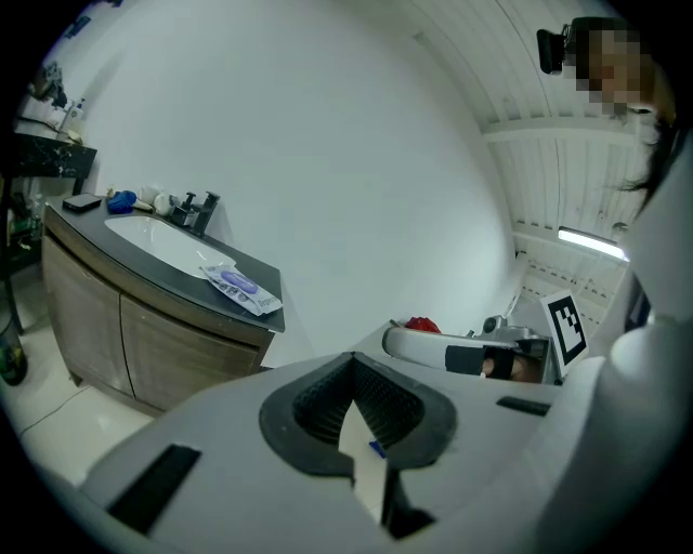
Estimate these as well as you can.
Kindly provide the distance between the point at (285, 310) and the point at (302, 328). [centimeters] 16.8 cm.
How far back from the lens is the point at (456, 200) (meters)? 1.149 m.
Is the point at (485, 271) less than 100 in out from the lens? Yep.
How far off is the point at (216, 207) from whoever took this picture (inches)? 22.3 in.
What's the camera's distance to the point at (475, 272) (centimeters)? 163.1 cm.
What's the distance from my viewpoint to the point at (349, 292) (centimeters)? 99.3 cm.
